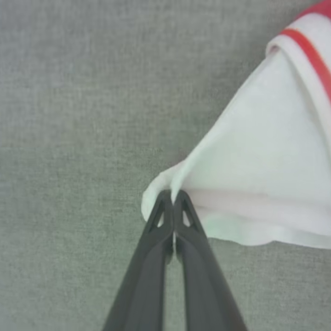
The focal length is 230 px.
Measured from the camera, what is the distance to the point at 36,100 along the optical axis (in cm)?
14.1

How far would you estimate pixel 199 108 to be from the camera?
121 mm

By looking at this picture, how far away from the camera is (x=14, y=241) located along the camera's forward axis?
15.1cm

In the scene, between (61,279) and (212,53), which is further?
(61,279)

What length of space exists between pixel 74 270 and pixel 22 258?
0.122 ft

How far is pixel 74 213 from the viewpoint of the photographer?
14.1 centimetres

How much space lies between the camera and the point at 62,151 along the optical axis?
139mm

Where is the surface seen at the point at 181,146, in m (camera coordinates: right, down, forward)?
(0.009, -0.010, 0.124)

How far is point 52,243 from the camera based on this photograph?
146 millimetres

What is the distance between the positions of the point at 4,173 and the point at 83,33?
101 mm

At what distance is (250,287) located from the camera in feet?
0.42

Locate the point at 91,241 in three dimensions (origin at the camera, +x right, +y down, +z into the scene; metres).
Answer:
(-0.045, 0.047, 0.141)

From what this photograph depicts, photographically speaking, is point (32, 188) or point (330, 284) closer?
point (330, 284)

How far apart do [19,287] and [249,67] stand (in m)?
0.20

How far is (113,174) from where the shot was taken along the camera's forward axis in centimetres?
13.4

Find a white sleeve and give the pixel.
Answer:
[266, 184]

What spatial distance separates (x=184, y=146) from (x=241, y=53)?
58 mm
